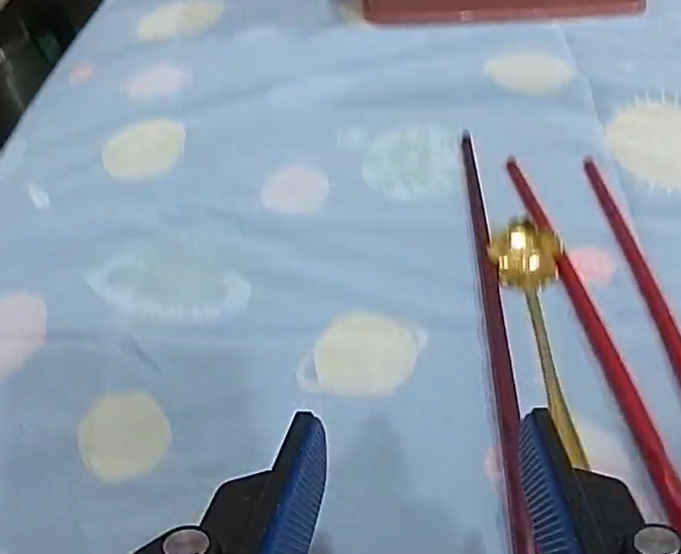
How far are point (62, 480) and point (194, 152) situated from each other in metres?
0.165

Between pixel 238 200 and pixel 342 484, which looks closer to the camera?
pixel 342 484

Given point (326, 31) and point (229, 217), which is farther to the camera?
point (326, 31)

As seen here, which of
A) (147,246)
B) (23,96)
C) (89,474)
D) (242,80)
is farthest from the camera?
(23,96)

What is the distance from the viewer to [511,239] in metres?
0.225

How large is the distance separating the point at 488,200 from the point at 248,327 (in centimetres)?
11.1

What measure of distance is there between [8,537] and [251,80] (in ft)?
0.833

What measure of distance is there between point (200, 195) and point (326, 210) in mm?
60

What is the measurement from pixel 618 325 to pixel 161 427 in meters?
0.166

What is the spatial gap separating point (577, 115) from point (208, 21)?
245 millimetres

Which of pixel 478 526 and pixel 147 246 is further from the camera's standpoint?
pixel 147 246

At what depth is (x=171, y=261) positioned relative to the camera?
0.251 meters

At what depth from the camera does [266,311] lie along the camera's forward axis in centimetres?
23.0

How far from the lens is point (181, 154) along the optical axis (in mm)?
294

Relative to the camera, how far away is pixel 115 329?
0.233 metres

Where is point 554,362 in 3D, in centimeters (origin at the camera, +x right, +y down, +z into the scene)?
(7.3, 3.0, 20.3)

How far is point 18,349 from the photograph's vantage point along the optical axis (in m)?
0.231

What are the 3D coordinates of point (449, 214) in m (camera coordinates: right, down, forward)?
(0.044, -0.025, 0.250)

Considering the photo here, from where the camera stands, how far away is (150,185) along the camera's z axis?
282 millimetres

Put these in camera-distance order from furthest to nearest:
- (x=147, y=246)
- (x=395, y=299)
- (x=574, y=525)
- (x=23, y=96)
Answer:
(x=23, y=96) > (x=147, y=246) > (x=395, y=299) > (x=574, y=525)

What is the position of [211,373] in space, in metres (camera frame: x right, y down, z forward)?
(-0.046, 0.034, 0.216)

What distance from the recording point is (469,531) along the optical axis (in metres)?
0.171

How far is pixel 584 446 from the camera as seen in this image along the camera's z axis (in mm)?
182
